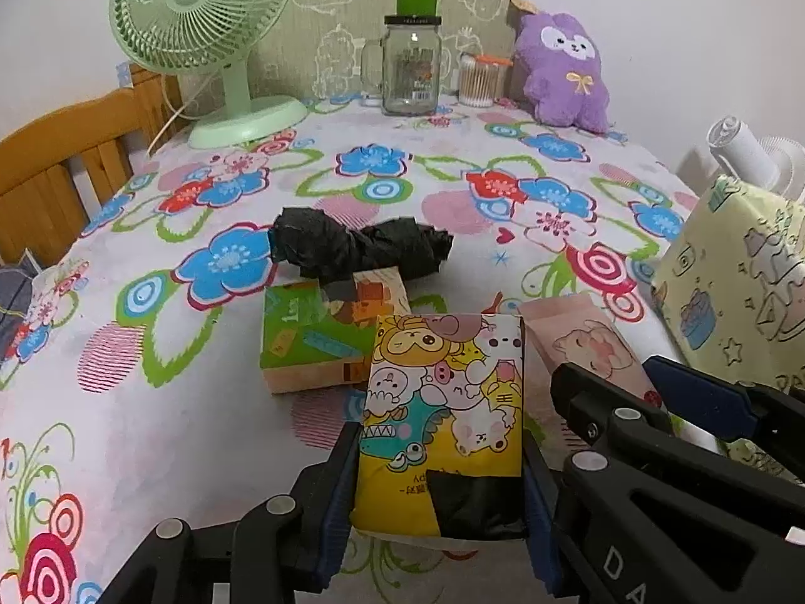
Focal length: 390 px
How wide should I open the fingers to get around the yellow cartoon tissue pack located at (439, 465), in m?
0.044
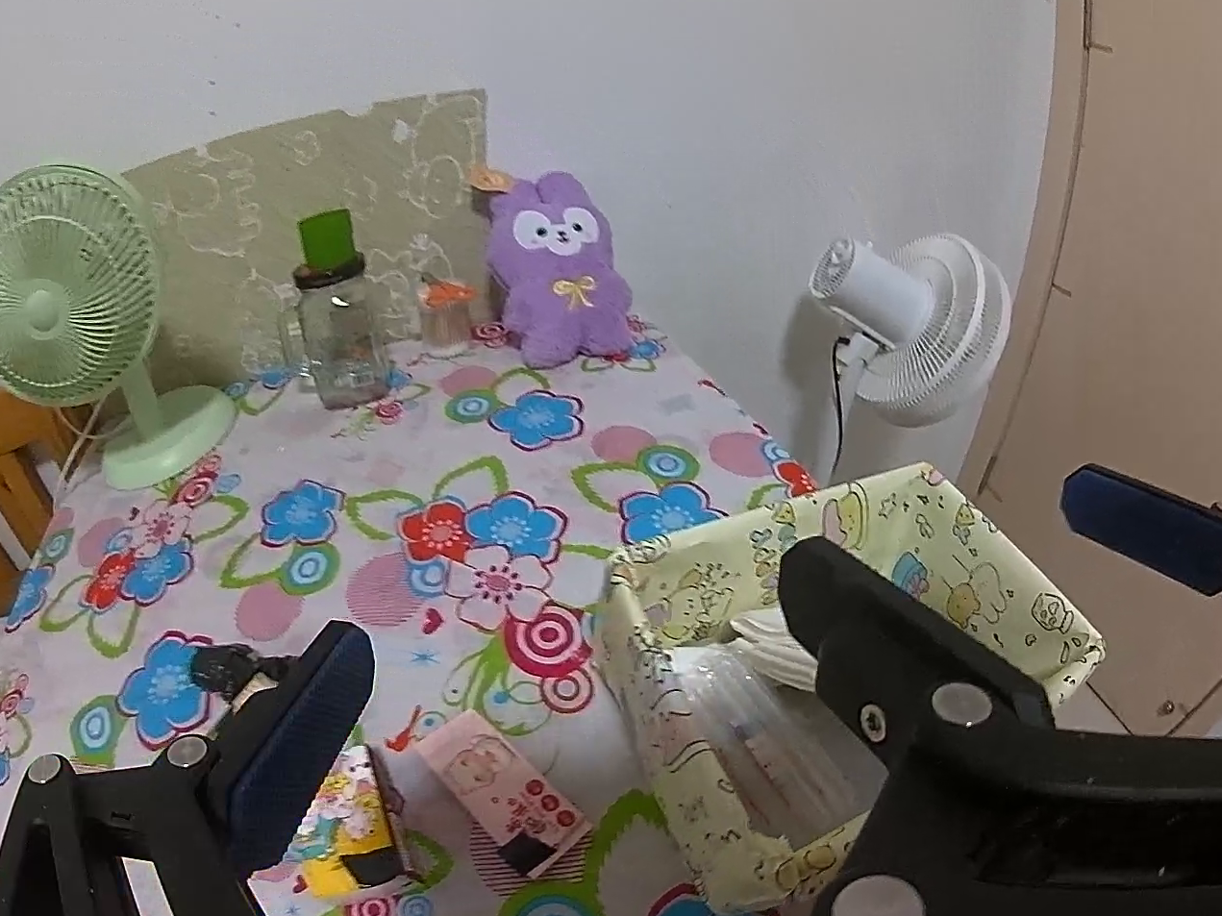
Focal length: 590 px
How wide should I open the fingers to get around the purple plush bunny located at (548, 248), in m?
0.117
